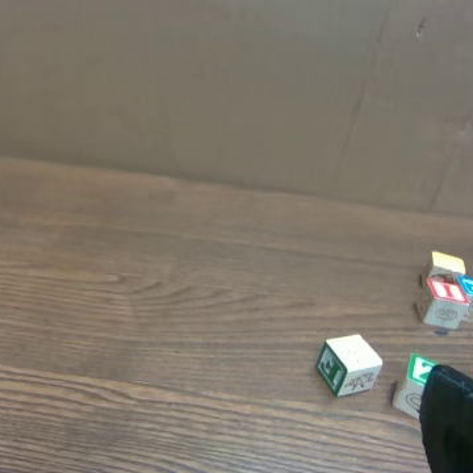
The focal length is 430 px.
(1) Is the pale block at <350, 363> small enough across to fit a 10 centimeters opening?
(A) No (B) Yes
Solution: (B)
